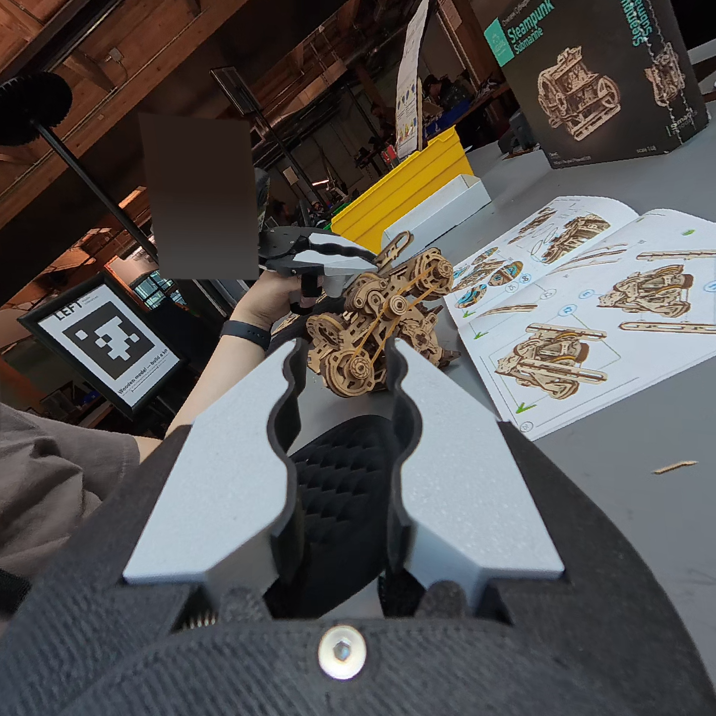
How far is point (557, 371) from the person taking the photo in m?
0.206

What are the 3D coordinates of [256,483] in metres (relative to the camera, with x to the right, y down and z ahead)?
(-0.020, 0.025, 0.077)

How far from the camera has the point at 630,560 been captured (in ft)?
0.211

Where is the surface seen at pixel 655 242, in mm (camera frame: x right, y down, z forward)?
(166, -64, 232)

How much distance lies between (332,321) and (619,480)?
17.7 centimetres

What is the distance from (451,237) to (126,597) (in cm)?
56.8

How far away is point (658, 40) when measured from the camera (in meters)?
0.302

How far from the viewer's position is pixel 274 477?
78mm

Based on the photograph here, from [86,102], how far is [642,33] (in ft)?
18.516

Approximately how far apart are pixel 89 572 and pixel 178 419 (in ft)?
1.608

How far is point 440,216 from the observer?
1.934 feet

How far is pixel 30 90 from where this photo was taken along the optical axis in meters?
1.612

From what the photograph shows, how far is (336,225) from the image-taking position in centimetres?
76.4

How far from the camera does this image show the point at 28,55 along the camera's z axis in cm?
322.5

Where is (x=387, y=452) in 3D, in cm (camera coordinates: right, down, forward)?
(1.5, 5.3, 22.0)

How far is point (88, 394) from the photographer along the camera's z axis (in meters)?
3.339
